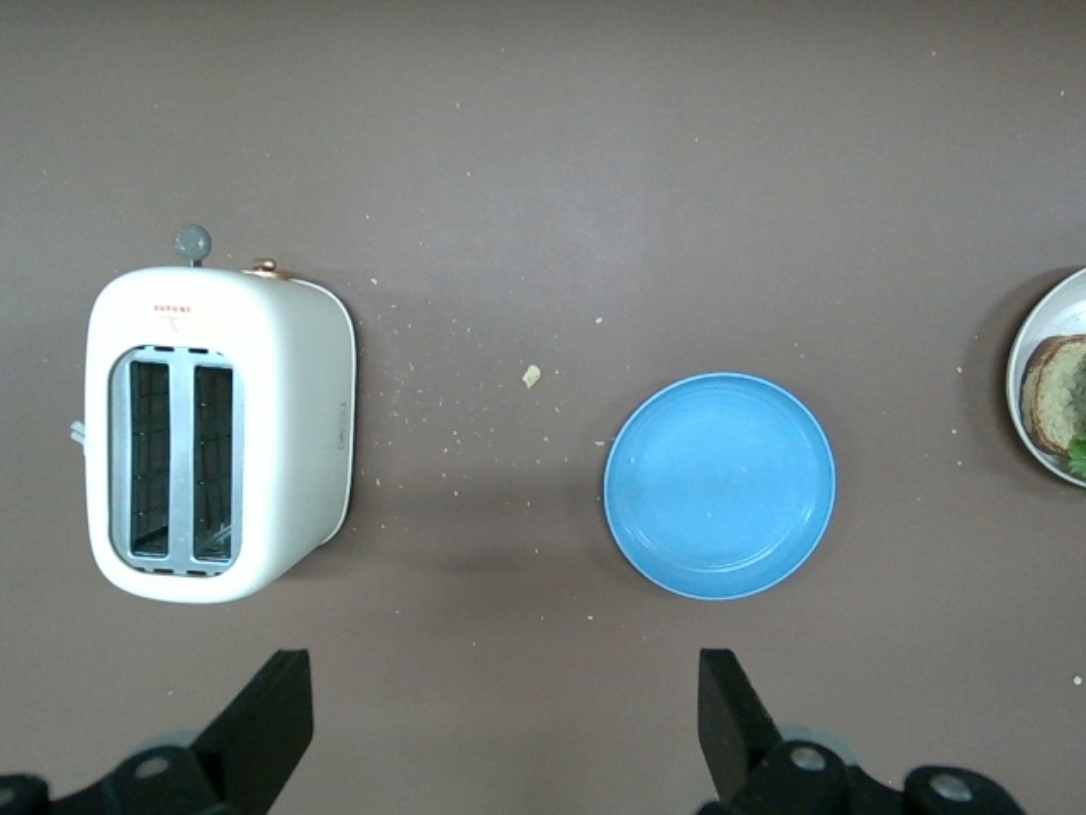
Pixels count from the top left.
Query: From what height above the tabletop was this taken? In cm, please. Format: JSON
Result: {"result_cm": 57.2}
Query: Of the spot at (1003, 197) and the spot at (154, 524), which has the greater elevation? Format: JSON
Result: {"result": "spot at (154, 524)"}
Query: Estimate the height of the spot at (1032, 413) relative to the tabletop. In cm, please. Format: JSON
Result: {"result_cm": 2.0}
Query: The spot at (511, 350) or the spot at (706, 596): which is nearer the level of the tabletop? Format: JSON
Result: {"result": "spot at (511, 350)"}
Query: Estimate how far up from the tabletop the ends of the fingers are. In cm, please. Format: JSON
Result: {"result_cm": 41.6}
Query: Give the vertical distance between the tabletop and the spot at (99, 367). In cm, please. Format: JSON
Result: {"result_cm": 16.0}
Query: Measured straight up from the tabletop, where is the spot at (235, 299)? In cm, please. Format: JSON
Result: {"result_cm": 15.9}
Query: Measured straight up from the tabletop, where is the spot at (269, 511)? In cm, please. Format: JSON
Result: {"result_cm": 15.7}
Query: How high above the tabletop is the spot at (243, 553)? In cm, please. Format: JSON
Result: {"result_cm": 16.3}
